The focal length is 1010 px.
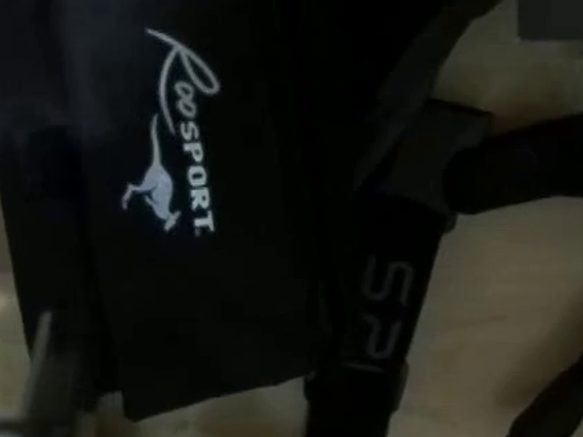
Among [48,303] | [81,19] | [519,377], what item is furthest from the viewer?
[519,377]

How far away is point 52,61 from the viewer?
0.259 meters

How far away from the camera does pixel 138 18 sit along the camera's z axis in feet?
0.860

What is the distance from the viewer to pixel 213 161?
0.275 m

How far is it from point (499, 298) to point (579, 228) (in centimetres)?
3.4

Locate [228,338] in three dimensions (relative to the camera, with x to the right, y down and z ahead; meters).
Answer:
(-0.018, 0.035, 0.290)

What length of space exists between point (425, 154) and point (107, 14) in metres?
0.106

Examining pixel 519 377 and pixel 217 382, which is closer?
pixel 217 382

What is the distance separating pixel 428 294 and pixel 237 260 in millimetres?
83

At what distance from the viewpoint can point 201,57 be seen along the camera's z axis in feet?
0.881

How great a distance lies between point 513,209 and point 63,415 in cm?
23.2

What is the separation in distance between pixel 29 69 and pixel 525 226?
167 mm

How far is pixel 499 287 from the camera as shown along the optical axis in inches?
13.45

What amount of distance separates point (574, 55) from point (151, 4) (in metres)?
0.131

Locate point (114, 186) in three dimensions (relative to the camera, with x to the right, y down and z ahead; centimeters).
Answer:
(-4.8, -0.9, 27.1)

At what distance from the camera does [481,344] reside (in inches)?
13.73

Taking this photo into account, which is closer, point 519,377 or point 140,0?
point 140,0

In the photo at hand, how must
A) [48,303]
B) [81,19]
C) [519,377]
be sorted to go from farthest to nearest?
1. [519,377]
2. [48,303]
3. [81,19]

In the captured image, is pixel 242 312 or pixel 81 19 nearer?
pixel 81 19

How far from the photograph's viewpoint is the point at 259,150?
278 millimetres

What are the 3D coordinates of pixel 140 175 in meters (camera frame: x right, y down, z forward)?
(-0.041, -0.012, 0.271)

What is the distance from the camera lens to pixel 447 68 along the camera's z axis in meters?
0.312

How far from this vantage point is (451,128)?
308 millimetres
